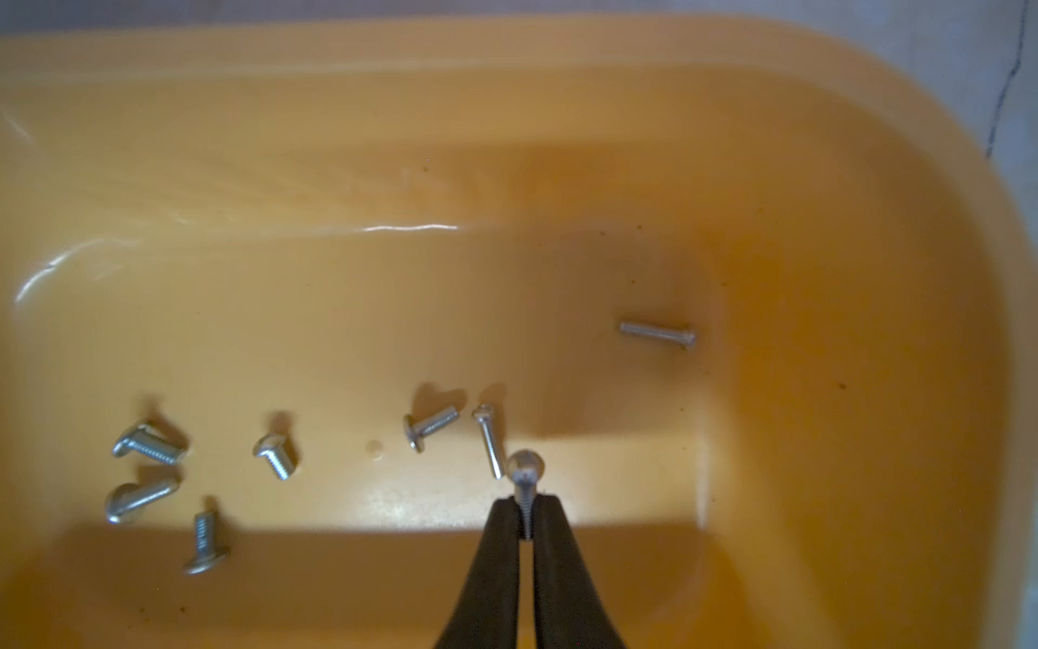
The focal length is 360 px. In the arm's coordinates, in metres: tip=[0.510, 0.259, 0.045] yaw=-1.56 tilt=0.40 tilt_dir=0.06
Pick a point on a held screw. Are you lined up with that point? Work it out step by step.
Held screw: at (527, 465)
Spot straight below the gripper: (524, 488)
Gap right in the image ≈ 0.001 m
Gap up in the image ≈ 0.006 m
Image right, in the arm's axes = (cos(yaw), sin(yaw)) = (cos(-1.56), sin(-1.56)) = (0.011, -1.000)
Image up, in the arm's axes = (-sin(yaw), cos(yaw)) = (1.000, 0.011)
Move = gap right × image right + gap up × image up = 0.001 × (0.011, -1.000) + 0.006 × (1.000, 0.011) = (0.006, -0.001) m
Target = tip + move = (0.510, 0.259) + (0.006, -0.001) = (0.516, 0.258) m
Distance to move = √(0.006² + (-0.001)²) = 0.006 m
Lined up (within 0.02 m)? 0.006 < 0.02, so yes
